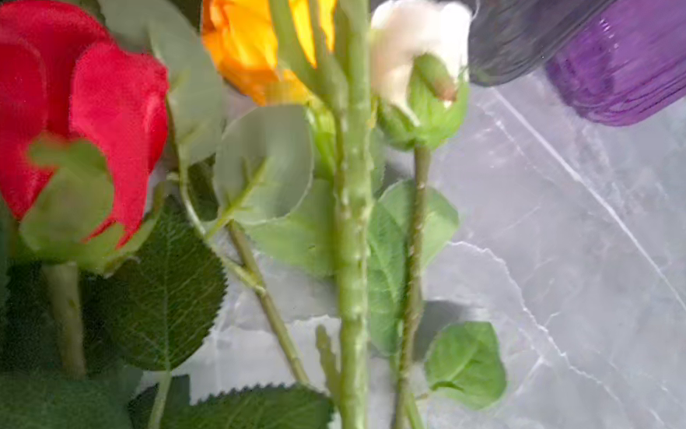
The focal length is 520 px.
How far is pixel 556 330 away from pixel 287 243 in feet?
0.56

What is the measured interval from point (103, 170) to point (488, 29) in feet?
0.61

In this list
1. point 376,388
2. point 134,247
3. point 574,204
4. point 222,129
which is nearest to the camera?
point 134,247

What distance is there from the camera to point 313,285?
19.6cm

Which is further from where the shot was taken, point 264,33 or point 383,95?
point 383,95

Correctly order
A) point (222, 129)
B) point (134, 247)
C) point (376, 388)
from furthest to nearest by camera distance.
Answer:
point (376, 388)
point (222, 129)
point (134, 247)

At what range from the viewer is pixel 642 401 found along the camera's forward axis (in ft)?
1.00

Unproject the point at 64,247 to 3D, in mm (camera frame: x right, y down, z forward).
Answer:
(-62, 7, 119)

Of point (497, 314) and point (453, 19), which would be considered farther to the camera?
point (497, 314)

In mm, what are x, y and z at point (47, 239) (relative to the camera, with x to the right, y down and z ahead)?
(-64, 6, 116)

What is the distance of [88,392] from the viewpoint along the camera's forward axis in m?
0.12

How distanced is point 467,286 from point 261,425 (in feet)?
0.49

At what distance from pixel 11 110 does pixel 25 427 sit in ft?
0.20

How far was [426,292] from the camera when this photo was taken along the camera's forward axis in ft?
0.75

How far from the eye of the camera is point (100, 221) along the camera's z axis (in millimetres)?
120

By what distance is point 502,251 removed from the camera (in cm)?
26.5

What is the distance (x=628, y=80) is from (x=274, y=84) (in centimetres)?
24.2

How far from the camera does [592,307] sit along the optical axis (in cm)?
29.9

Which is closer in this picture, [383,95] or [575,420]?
[383,95]

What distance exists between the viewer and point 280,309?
18.6cm

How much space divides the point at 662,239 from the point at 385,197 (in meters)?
0.27

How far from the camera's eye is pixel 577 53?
12.43 inches

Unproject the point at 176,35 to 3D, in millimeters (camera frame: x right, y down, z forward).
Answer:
(-43, -43, 141)
